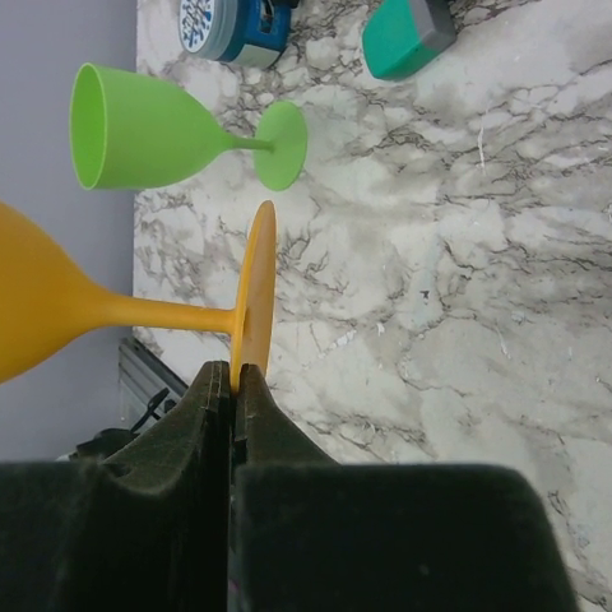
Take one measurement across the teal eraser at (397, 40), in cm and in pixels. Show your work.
True size ≈ 5.8 cm
Edges: (362, 40), (454, 40)
Size in the image = 454 − 362 = 92 px
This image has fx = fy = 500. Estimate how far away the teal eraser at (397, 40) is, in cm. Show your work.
Depth = focal length × true size ÷ size in the image = 500 × 5.8 ÷ 92 = 31.5 cm
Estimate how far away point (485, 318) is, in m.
0.291
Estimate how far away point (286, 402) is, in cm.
46.6
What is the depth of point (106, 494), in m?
0.038
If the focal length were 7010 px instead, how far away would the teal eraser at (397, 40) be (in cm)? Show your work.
Depth = focal length × true size ÷ size in the image = 7010 × 5.8 ÷ 92 = 441.9 cm
